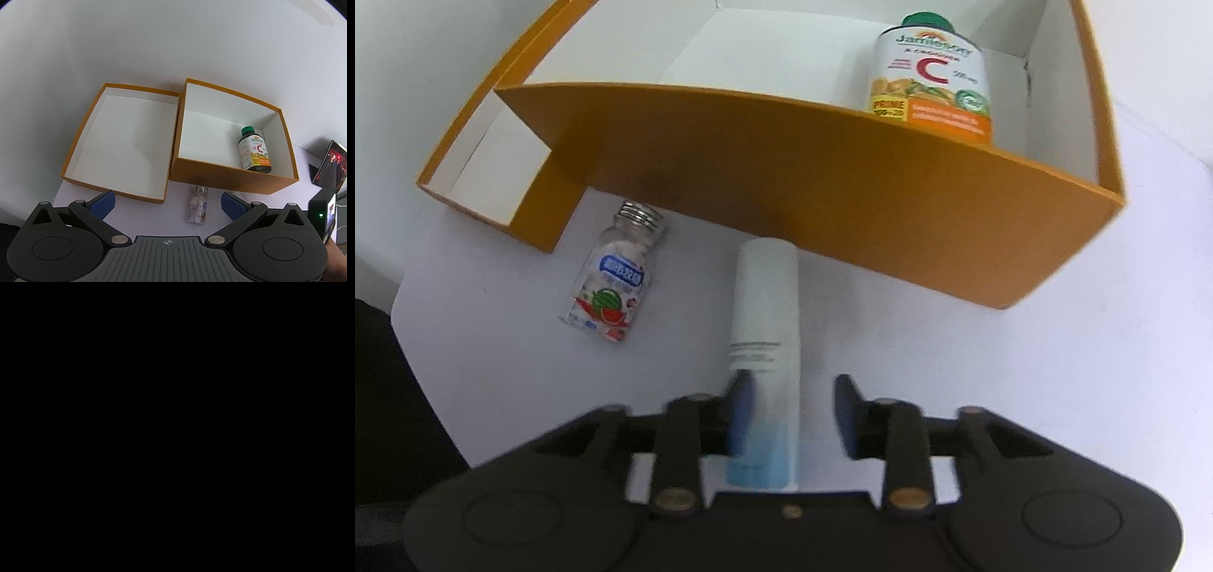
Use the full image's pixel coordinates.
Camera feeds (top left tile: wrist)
The width of the candy bottle at <198, 206> is 1.6 inches.
